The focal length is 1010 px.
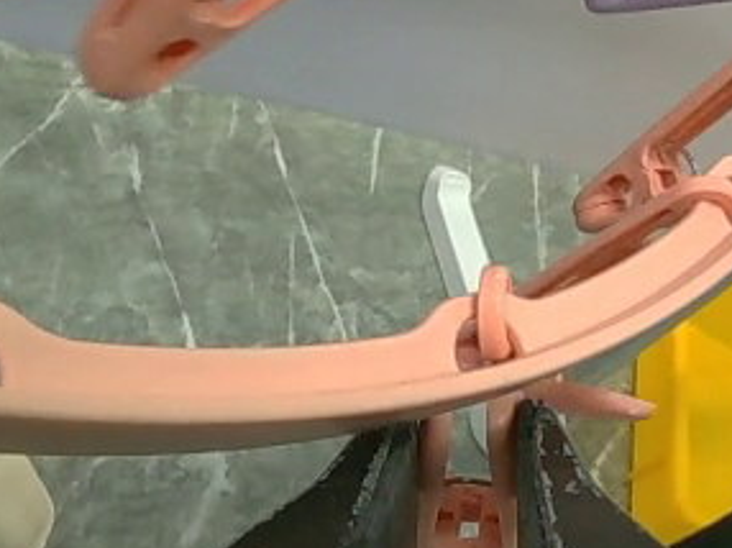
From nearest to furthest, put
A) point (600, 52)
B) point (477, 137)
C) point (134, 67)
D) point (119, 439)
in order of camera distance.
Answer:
point (119, 439)
point (134, 67)
point (600, 52)
point (477, 137)

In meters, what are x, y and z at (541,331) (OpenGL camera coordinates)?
(0.024, -0.008, -0.134)

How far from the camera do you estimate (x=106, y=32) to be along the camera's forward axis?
0.608 feet

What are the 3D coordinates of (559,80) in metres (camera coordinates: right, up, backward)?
(0.142, 0.142, -0.728)

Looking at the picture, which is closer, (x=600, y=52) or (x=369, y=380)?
(x=369, y=380)

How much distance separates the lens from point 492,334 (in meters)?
0.130

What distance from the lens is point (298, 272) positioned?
0.623 meters

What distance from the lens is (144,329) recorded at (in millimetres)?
549

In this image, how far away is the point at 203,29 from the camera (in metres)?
0.184

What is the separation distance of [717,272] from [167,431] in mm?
86

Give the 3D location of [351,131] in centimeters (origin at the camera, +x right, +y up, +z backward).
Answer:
(-0.8, 9.9, -71.3)

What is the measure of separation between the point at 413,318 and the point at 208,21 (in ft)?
1.570

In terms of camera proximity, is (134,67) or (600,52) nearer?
(134,67)

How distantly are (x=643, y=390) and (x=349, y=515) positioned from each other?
649 mm

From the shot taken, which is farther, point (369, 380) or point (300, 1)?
point (300, 1)

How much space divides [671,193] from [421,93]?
56.2 centimetres

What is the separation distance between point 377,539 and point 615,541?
0.022m

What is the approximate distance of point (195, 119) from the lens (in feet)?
2.115

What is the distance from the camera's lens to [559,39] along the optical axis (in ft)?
2.259

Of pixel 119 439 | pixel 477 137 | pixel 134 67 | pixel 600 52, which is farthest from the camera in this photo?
pixel 477 137

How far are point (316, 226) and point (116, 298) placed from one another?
14.7 cm

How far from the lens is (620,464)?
67.8 centimetres

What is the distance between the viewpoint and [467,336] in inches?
5.19
